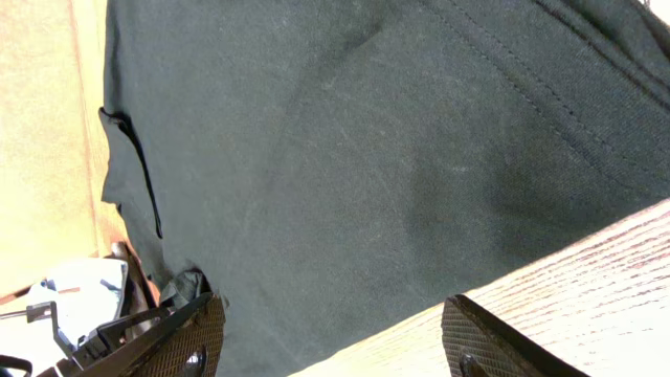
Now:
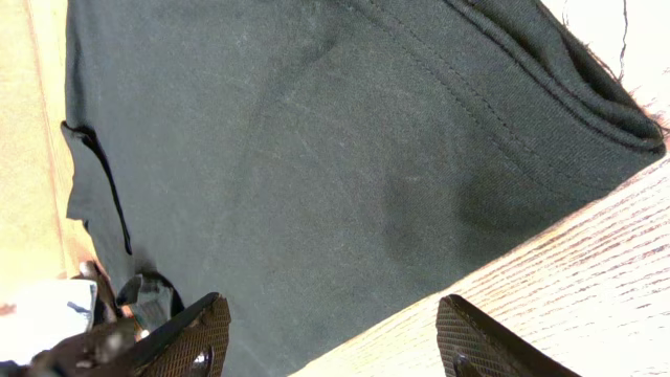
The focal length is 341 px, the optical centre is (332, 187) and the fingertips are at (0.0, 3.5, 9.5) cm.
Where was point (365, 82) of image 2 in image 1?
[412, 68]
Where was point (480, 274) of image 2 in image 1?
[525, 271]
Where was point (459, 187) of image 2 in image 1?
[512, 179]
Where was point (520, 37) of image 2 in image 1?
[593, 17]
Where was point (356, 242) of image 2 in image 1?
[394, 233]
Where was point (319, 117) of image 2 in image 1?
[360, 105]
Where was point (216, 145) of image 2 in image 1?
[250, 132]
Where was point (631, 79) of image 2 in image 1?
out of view
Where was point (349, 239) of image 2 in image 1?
[386, 230]
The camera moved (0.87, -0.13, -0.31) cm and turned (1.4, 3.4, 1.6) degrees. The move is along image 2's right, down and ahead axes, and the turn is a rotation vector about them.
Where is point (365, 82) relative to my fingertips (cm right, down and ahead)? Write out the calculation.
Same point in image 1: (412, 68)
Lens distortion: small
Corrected for the turn = (412, 68) rotated by (-1.4, -3.4, -1.6) degrees = (387, 77)
Parallax in x = 387 − 365 = 22 px
Pixels from centre = 387 − 332 = 55 px
Depth = (focal length × move right − pixels from centre × move ahead) / parallax = (341 × 0.87 − 55 × (-0.31)) / 22 = (296.67 − (-17.05)) / 22 = 313.72 / 22 = 14.3 cm
Right of the camera = (x − centre x) × depth / focal length = (365 − 332) × 14.3 / 341 = 1.4 cm
Down from the camera = (y − centre y) × depth / focal length = (82 − 187) × 14.3 / 341 = -4.4 cm
Offset = (right, down, depth) − fingertips = (1.4, -4.4, 14.3) − (0.0, 3.5, 9.5) = (1.4, -7.9, 4.8) cm
Is that point where the fingertips would close? no
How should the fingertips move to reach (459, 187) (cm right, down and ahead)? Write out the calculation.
Same point in image 1: (512, 179)
Lens distortion: small
Corrected for the turn = (512, 179) rotated by (-1.4, -3.4, -1.6) degrees = (487, 183)
Parallax in x = 487 − 459 = 28 px
Pixels from centre = 487 − 332 = 155 px
Depth = (focal length × move right − pixels from centre × move ahead) / parallax = (341 × 0.87 − 155 × (-0.31)) / 28 = (296.67 − (-48.05)) / 28 = 344.72 / 28 = 12.3 cm
Right of the camera = (x − centre x) × depth / focal length = (459 − 332) × 12.3 / 341 = 4.6 cm
Down from the camera = (y − centre y) × depth / focal length = (187 − 187) × 12.3 / 341 = 0.0 cm
Offset = (right, down, depth) − fingertips = (4.6, 0.0, 12.3) − (0.0, 3.5, 9.5) = (4.6, -3.5, 2.8) cm
Is that point where the fingertips would close? no
